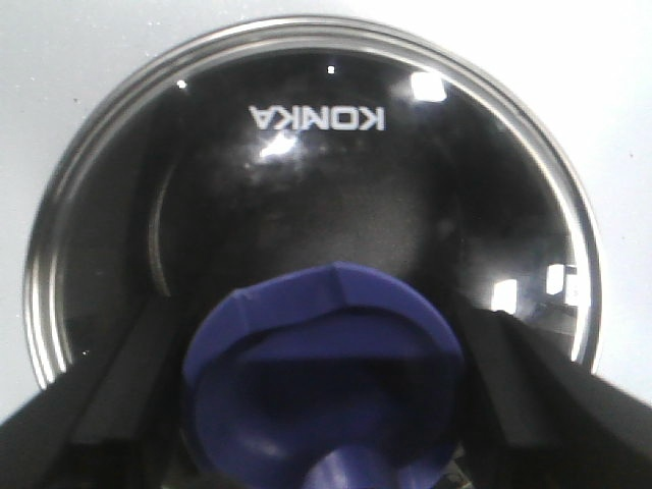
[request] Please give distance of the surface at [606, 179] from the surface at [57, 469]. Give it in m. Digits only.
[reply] 0.245
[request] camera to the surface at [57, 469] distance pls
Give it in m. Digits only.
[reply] 0.068
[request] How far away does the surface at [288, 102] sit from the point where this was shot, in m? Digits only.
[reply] 0.136
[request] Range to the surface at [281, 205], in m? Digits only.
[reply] 0.142
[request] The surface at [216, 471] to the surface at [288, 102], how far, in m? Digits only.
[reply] 0.090
